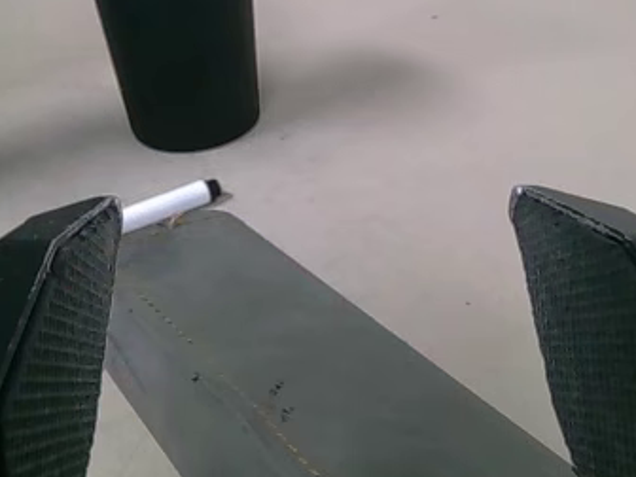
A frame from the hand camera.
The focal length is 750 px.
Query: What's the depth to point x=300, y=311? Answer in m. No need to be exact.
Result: It's about 0.19 m away.
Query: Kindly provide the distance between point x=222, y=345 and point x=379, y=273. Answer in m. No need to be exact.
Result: They're about 0.07 m apart.
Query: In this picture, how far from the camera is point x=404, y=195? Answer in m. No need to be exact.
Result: About 0.28 m.
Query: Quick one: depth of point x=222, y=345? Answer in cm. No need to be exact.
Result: Estimated at 18 cm.
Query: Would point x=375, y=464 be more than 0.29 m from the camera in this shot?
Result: no
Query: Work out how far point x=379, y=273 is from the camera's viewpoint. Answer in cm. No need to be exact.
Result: About 24 cm.
